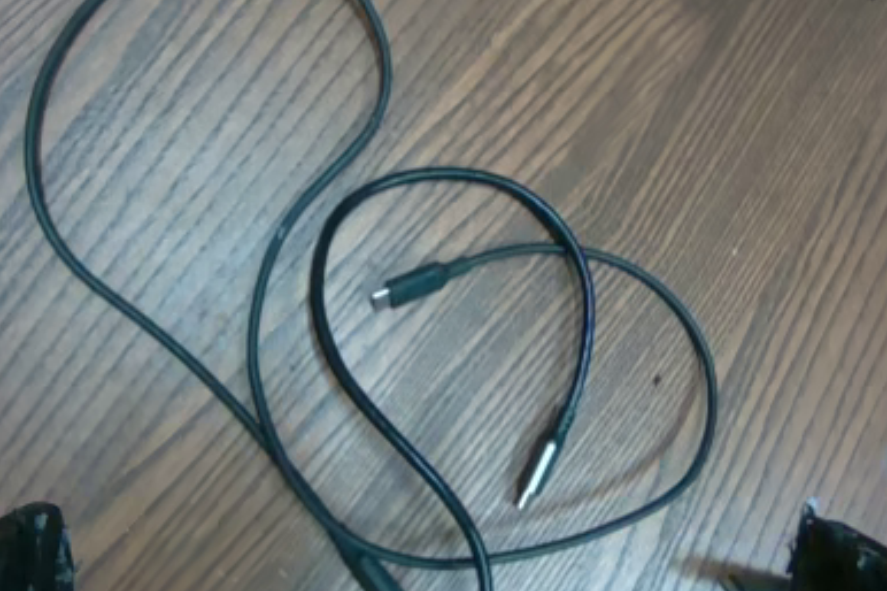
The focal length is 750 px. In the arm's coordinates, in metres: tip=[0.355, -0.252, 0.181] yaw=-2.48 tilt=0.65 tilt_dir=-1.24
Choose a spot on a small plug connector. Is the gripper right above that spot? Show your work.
Small plug connector: pixel (410, 286)
Going straight down, the gripper lands at: (315, 452)
Gap right in the picture ≈ 0.034 m
Gap up in the picture ≈ 0.063 m
Picture right, in the arm's axes = (cos(yaw), sin(yaw)) = (cos(-2.48), sin(-2.48)) = (-0.789, -0.614)
Picture up, in the arm's axes = (-sin(yaw), cos(yaw)) = (0.614, -0.789)
Move = gap right × picture right + gap up × picture up = 0.034 × (-0.789, -0.614) + 0.063 × (0.614, -0.789) = (0.012, -0.071) m
Target = tip + move = (0.355, -0.252) + (0.012, -0.071) = (0.367, -0.323) m
Length of the move = √(0.012² + (-0.071)²) = 0.072 m
Lined up (within 0.02 m)? 0.072 ≥ 0.02, so no
